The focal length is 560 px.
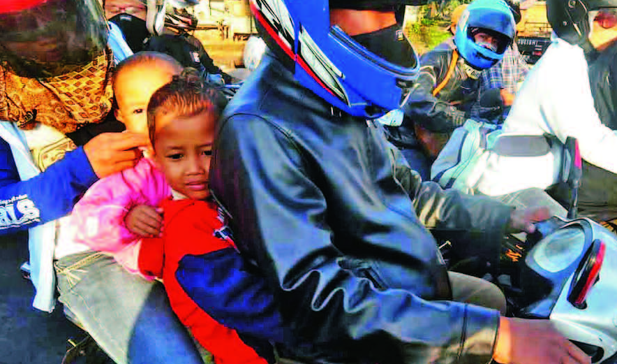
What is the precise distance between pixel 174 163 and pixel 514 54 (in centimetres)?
452

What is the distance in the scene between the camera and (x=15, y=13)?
6.31 feet

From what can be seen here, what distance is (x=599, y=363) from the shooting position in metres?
1.22

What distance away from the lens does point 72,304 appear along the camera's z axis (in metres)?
2.12

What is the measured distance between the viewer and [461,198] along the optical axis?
1.83m

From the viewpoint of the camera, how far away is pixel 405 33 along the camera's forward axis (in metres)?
1.39

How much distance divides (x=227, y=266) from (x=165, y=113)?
0.63 m

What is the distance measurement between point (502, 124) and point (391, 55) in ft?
5.35

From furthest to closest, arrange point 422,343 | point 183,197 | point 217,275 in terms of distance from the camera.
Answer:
point 183,197
point 217,275
point 422,343

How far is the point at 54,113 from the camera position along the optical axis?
82.6 inches

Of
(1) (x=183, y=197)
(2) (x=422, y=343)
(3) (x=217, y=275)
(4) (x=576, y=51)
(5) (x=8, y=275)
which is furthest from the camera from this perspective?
(5) (x=8, y=275)

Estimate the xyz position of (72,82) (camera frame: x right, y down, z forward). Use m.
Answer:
(-0.85, -0.36, 2.12)

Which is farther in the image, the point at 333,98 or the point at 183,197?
the point at 183,197

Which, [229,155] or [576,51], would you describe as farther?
[576,51]

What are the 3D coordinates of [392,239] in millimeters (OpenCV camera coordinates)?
(206, 137, 1345)

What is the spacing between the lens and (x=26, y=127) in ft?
6.93

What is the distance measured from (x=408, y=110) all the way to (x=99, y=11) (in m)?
2.37

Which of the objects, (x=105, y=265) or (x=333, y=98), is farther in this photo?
(x=105, y=265)

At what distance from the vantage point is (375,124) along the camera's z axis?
168 centimetres

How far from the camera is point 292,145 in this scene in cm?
125

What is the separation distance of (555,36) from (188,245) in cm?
255

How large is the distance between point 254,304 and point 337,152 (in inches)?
16.7

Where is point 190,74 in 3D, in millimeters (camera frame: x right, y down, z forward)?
(-414, -383, 2031)
